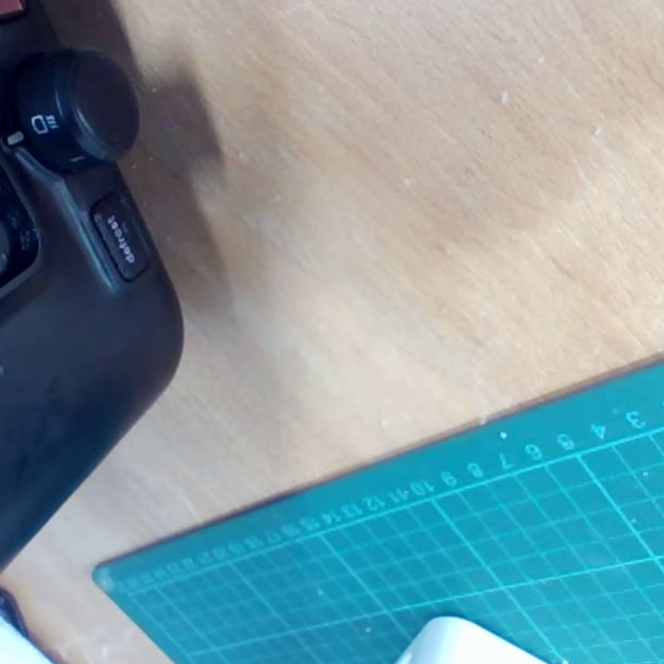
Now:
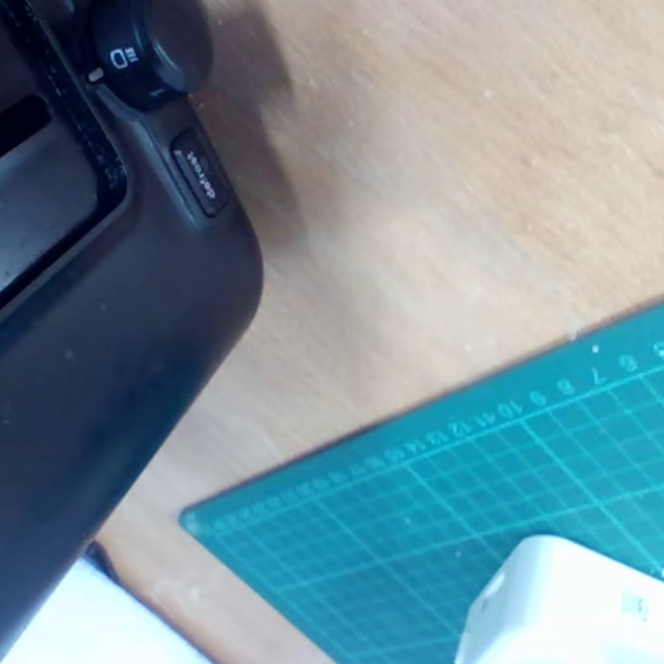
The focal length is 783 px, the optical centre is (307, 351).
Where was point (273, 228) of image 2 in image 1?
[199, 291]
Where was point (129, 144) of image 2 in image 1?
[46, 207]
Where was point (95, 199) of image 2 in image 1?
[4, 260]
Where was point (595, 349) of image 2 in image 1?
[503, 435]
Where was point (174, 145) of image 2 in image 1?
[95, 209]
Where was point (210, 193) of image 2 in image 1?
[129, 258]
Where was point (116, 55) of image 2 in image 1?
[36, 120]
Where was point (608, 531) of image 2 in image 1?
[513, 617]
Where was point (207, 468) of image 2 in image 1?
[123, 524]
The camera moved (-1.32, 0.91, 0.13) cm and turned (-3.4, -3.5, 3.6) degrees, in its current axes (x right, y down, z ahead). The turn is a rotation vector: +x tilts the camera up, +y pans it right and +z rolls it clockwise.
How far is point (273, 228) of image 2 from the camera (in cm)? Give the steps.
In image 1: (199, 291)
Lens distortion: small
Corrected for the turn = (199, 291) rotated by (3.4, 3.5, -3.6) degrees = (242, 250)
Shift in x = 242 - 273 = -31 px
Pixels from centre = 242 - 307 = -65 px
Depth = (focal length * move right - pixels from centre * move ahead) / shift = (783 * (-1.32) - (-65) * 0.13) / (-31) = (-1033.56 - (-8.45)) / (-31) = -1025.11 / (-31) = 33.1 cm
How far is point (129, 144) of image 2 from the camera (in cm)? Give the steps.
In image 1: (46, 207)
Lens distortion: small
Corrected for the turn = (46, 207) rotated by (3.4, 3.5, -3.6) degrees = (85, 177)
Shift in x = 85 - 129 = -44 px
Pixels from centre = 85 - 307 = -222 px
Depth = (focal length * move right - pixels from centre * move ahead) / shift = (783 * (-1.32) - (-222) * 0.13) / (-44) = (-1033.56 - (-28.86)) / (-44) = -1004.7 / (-44) = 22.8 cm
